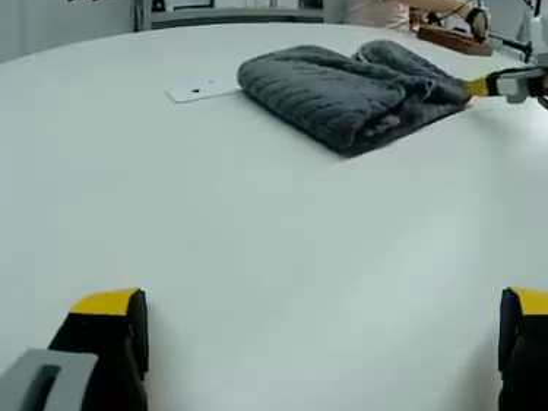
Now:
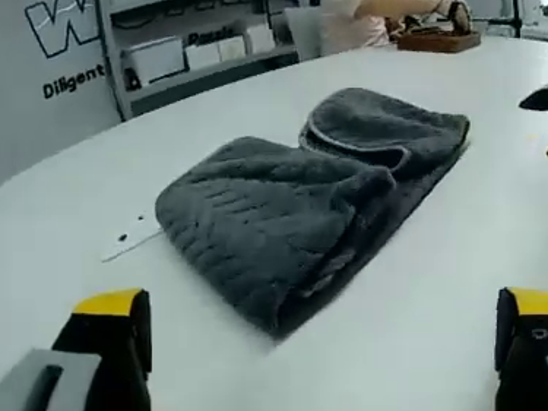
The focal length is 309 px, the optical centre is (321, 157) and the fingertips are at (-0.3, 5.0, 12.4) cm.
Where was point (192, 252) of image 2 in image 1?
[281, 95]
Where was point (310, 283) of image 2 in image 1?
[375, 124]
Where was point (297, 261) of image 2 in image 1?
[371, 105]
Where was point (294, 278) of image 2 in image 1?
[369, 114]
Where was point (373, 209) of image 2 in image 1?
[412, 104]
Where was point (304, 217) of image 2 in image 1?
[370, 90]
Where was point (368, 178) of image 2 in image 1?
[415, 80]
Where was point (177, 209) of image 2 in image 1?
[266, 71]
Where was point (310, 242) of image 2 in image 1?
[379, 99]
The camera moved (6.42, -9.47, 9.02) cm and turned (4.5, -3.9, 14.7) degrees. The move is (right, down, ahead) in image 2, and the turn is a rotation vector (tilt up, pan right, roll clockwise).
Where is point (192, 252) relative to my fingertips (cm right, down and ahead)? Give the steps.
Same point in image 1: (281, 95)
Lens distortion: too large to triangulate
Depth ~ 20.0 cm
Right of the camera ~ -9.3 cm
Down from the camera ~ 6.8 cm
Offset = (right, down, depth) - fingertips = (-9.3, 6.8, 20.0) - (-0.3, 5.0, 12.4) = (-9.0, 1.8, 7.6) cm
If I closed now, would that point be between the fingertips? no
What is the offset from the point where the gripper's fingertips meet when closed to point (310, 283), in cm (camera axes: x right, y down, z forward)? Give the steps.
Same point in image 1: (375, 124)
Lens distortion: small
Corrected for the turn = (375, 124) rotated by (-4.5, 3.9, -14.7) degrees = (389, 132)
Disparity in y = 132 - 283 = -151 px
Pixels from centre = 132 - 157 = -25 px
Depth = (focal length * move down - pixels from centre * move ahead) / disparity = (309 * (-9.47) - (-25) * 9.02) / (-151) = (-2926.23 - (-225.5)) / (-151) = -2700.73 / (-151) = 17.9 cm
Right of the camera ~ -0.7 cm
Down from the camera ~ 7.7 cm
Offset = (right, down, depth) - fingertips = (-0.7, 7.7, 17.9) - (-0.3, 5.0, 12.4) = (-0.4, 2.7, 5.5) cm
If I closed now, would that point be between the fingertips? no
